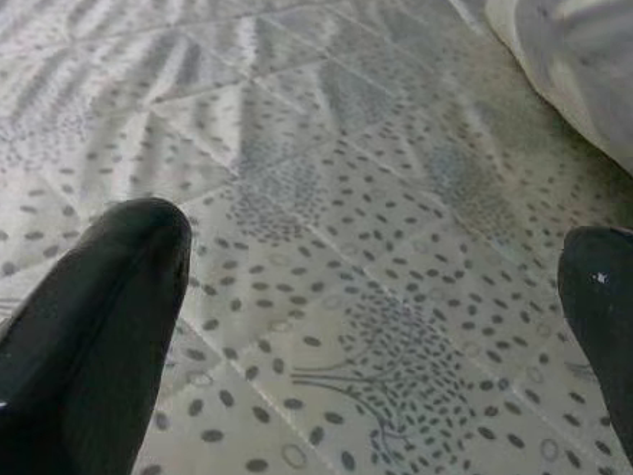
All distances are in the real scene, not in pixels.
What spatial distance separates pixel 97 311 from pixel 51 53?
435mm

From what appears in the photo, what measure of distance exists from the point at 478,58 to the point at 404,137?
0.22m

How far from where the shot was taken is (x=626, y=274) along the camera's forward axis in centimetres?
8.2

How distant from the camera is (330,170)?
0.41m

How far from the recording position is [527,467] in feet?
0.88

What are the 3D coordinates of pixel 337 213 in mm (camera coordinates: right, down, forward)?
(14, -15, 371)

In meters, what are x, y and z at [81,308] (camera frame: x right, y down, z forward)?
(-0.027, 0.008, 0.068)

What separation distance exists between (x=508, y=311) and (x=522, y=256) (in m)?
0.06

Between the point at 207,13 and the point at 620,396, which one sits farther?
the point at 207,13

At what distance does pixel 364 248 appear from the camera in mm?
352

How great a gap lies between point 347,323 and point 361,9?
0.45 metres

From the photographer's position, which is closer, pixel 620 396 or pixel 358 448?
pixel 620 396

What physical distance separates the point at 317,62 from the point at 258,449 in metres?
0.37

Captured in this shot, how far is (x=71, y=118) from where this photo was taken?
0.39 meters

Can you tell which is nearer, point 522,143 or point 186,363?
point 186,363

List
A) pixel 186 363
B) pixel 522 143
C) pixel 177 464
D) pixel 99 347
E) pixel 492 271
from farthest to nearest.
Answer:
pixel 522 143 > pixel 492 271 > pixel 186 363 > pixel 177 464 > pixel 99 347

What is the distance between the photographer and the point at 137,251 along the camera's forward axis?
8.0cm

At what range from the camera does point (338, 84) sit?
501 millimetres

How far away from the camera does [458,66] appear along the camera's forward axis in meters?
0.59

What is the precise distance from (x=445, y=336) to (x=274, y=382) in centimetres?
9.8

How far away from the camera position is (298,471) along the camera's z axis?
246 mm

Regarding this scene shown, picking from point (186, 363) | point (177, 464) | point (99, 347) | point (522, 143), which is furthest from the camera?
point (522, 143)

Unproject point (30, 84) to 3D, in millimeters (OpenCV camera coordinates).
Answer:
(-197, -106, 406)
